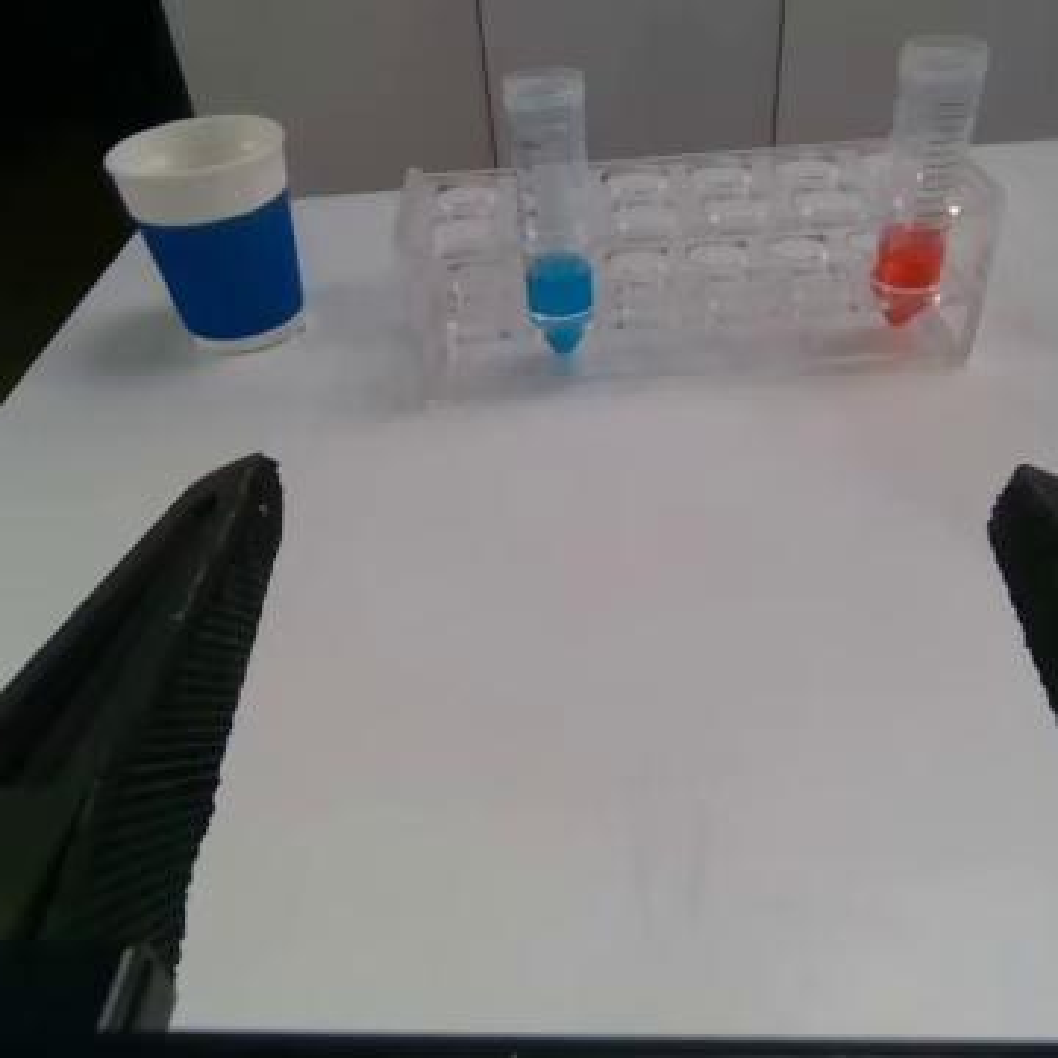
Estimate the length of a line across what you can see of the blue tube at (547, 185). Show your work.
True span ≈ 11.1 cm
Opposite edges: (542, 69), (556, 353)
Span in pixels = √((556 - 542)² + (353 - 69)²) = 284 px
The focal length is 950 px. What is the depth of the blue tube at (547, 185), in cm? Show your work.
Distance from the camera = focal length × true span / span in pixels = 950 × 11.1 / 284 = 37.1 cm
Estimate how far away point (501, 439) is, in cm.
39.1
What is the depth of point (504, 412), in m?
0.406
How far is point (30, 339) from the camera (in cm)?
207.9
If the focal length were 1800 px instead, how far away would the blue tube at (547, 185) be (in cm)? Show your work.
Distance from the camera = focal length × true span / span in pixels = 1800 × 11.1 / 284 = 70.4 cm
